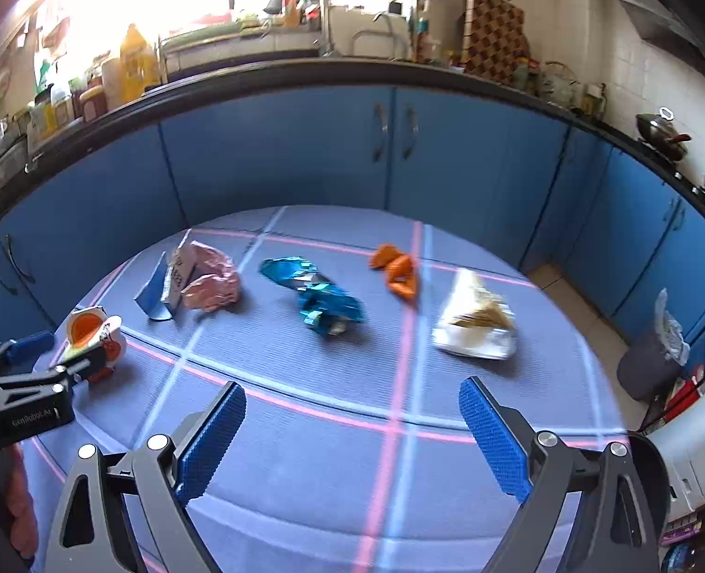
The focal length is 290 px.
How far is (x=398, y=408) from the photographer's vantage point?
16.6 centimetres

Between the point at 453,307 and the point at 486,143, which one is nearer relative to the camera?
the point at 453,307

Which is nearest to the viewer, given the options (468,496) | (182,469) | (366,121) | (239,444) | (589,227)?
(182,469)

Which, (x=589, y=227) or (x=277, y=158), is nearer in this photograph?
(x=277, y=158)

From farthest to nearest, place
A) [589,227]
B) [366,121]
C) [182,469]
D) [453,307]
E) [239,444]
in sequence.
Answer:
[589,227] > [366,121] > [453,307] > [239,444] > [182,469]

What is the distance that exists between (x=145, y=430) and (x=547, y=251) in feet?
4.882

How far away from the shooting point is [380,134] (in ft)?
1.464

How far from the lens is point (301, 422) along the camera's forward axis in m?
0.159

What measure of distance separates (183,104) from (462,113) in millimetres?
499

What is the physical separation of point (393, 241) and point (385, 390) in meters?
0.161

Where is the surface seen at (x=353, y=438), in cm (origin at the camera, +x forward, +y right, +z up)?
(15.2, 0.1, -8.9)

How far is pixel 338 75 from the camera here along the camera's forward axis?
1.143 feet

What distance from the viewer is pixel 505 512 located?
0.111 metres

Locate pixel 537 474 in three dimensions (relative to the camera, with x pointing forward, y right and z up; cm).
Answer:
(5.2, 5.0, -4.9)

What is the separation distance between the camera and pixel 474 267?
0.862 ft

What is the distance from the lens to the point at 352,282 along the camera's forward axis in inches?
9.67

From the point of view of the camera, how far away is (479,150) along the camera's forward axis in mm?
563

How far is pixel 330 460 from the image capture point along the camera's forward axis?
142mm

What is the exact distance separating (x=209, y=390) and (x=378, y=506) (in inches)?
5.19

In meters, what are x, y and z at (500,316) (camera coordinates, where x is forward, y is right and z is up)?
(0.183, 0.105, -0.020)

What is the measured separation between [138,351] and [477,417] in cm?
24.5

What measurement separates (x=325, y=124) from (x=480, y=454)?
17.78 inches

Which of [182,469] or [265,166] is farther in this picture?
[265,166]
